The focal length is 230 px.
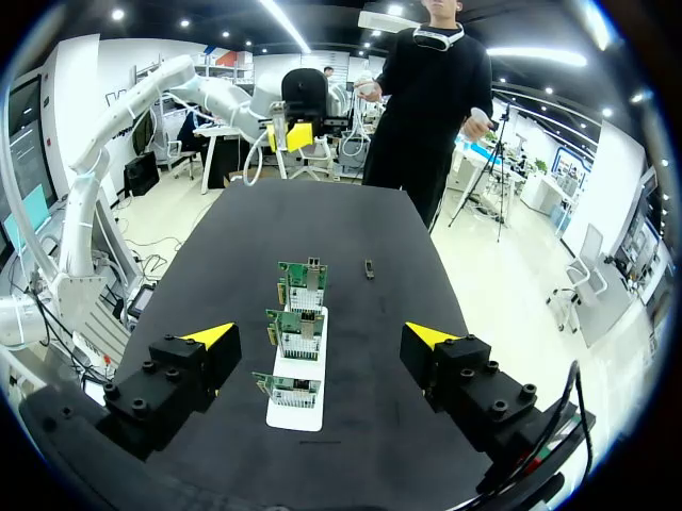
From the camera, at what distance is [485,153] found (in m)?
2.044

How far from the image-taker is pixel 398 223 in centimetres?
63.7

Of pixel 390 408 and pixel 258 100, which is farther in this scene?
pixel 258 100

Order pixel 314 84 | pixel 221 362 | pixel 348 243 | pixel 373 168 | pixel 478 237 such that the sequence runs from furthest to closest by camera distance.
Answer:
pixel 478 237 → pixel 373 168 → pixel 348 243 → pixel 314 84 → pixel 221 362

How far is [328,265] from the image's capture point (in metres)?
0.496

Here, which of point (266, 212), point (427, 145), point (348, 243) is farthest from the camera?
point (427, 145)

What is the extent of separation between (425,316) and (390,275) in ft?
0.406

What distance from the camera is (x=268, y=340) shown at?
35.2cm

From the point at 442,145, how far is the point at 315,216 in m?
0.621

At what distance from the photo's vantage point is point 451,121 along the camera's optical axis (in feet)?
2.281

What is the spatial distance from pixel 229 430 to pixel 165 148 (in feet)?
12.657

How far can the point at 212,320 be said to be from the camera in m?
0.365

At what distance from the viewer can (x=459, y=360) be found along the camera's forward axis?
0.211ft

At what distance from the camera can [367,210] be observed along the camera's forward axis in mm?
676

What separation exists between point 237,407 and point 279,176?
2.591m

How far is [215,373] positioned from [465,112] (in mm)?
1019

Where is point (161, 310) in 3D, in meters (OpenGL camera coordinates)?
(-0.346, -0.128, -0.360)

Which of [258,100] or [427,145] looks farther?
[427,145]

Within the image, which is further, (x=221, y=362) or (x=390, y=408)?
(x=390, y=408)

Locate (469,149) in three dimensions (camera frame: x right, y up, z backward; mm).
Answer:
(1695, 1196, -2135)

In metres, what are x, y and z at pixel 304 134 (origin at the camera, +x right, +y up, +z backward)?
(-0.028, 0.131, -0.235)

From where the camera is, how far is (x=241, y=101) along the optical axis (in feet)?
1.445

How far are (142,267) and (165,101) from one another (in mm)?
2879
